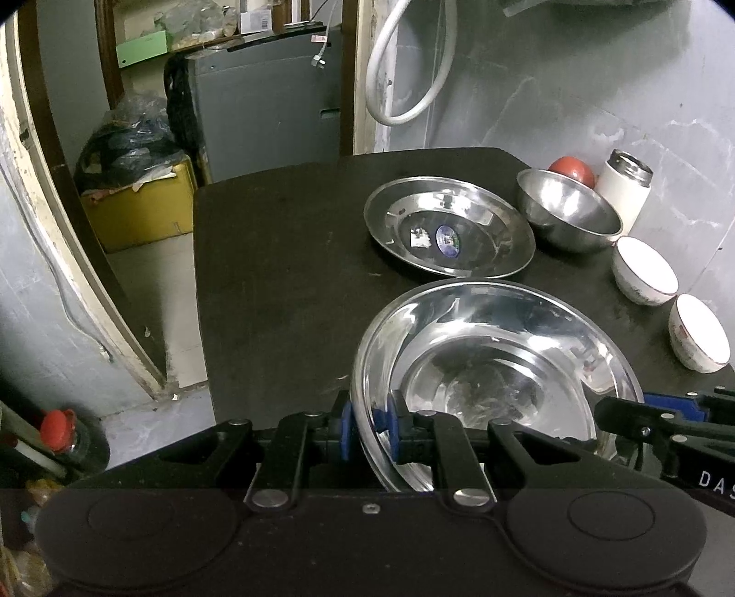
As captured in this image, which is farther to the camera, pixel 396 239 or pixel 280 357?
pixel 396 239

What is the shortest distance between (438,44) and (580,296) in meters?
0.542

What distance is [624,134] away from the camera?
299 mm

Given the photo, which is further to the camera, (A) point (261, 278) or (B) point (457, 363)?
(A) point (261, 278)

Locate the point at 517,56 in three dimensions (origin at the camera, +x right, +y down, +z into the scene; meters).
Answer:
(0.228, -0.401, 0.390)

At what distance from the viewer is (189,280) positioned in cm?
127.2

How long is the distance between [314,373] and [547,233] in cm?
25.8

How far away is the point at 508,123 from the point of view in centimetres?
47.7

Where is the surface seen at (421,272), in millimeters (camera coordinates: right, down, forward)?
(39, -32, 279)

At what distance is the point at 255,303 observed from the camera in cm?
24.8

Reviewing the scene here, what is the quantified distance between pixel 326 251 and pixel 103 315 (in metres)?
0.720

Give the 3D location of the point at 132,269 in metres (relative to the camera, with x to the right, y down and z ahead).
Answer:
(-1.116, -0.193, 1.296)

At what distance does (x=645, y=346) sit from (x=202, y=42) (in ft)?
6.219

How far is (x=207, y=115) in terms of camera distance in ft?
2.492

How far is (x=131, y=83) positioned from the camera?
3.484 ft

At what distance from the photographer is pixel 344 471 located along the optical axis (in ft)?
0.554

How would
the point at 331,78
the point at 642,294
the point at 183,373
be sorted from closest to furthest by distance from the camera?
the point at 642,294
the point at 331,78
the point at 183,373

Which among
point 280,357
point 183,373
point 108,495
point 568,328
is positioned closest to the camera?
point 108,495

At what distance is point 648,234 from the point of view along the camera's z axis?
321 mm

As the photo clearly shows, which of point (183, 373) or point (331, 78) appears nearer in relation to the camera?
point (331, 78)

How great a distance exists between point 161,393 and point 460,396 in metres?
1.068

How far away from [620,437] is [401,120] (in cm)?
60.6

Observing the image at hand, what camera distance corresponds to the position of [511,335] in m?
0.205
